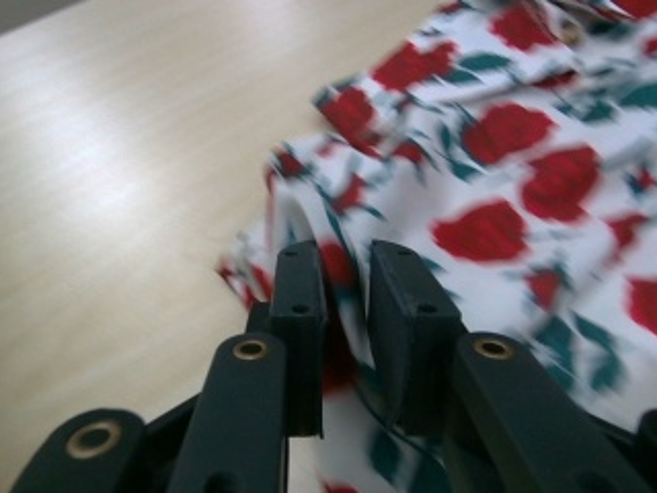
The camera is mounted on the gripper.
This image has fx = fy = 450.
Quick one: depth of the spot at (526,130)? Use a full sentence.
Answer: By my estimate, the spot at (526,130) is 18.9 cm from the camera.
In this picture, how far from the camera is the spot at (635,138)? Use a full sentence.
Answer: In this image, the depth of the spot at (635,138) is roughly 17.2 cm.
Determine the distance from the spot at (42,185) to the spot at (635,138). Use a full sentence.
Answer: A straight line from the spot at (42,185) to the spot at (635,138) would be 26.6 cm long.
From this vantage point, how far off is the spot at (493,48)? Use a full sentence.
Answer: The spot at (493,48) lies at roughly 22.1 cm from the camera.
If you measured straight from the spot at (335,448) to the spot at (311,378) with a ruler, what would you get? Use a full sentence.
Answer: In the real scene, the spot at (335,448) and the spot at (311,378) are separated by 3.2 cm, point to point.
Can you measure the spot at (249,91) to the spot at (493,48)? Use a full sentence.
Answer: As the crow flies, the spot at (249,91) to the spot at (493,48) is 12.8 cm.
Note to self: check how much farther the spot at (42,185) is from the camera than the spot at (335,448). Use a full sentence.
Answer: The spot at (42,185) is farther from the camera than the spot at (335,448) by 11.8 cm.
